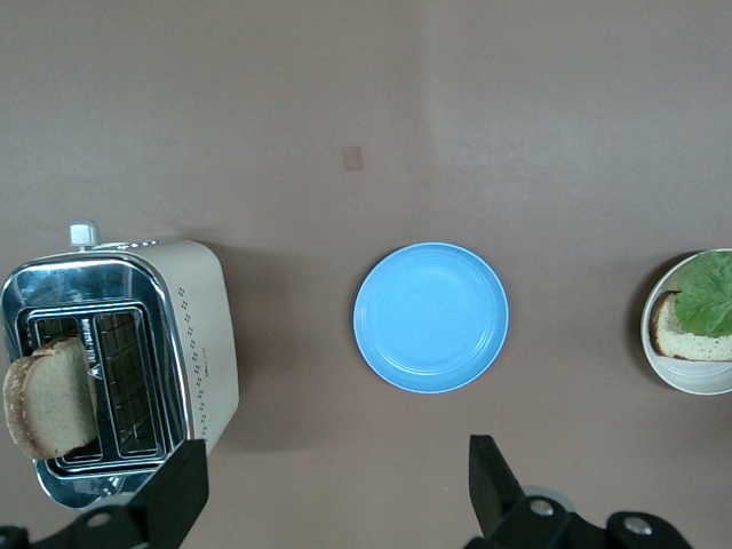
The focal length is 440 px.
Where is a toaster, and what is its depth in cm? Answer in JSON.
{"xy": [198, 343], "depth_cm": 44.6}
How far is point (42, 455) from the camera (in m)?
0.377
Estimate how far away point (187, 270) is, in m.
0.455
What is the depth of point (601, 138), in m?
0.559
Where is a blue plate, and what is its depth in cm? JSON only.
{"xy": [430, 318], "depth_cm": 58.1}
